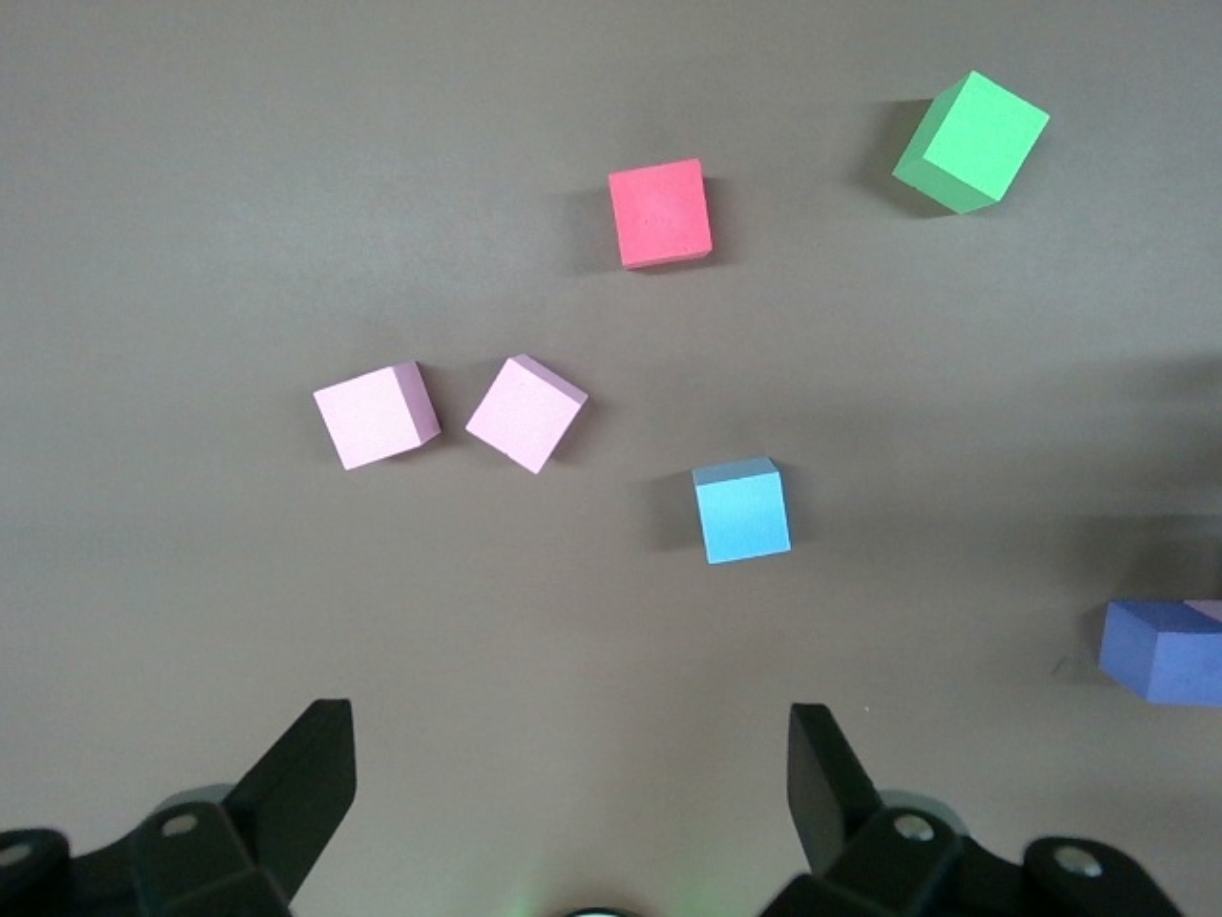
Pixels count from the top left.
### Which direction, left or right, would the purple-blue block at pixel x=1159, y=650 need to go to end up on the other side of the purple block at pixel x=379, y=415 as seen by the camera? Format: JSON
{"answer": "left"}

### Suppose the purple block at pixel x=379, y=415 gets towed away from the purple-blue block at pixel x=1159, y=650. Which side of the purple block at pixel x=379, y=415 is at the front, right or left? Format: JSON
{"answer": "left"}

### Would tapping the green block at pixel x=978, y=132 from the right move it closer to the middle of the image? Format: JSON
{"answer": "yes"}

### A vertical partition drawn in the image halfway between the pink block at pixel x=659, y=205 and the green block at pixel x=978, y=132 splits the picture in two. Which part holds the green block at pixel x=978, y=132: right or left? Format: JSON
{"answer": "right"}

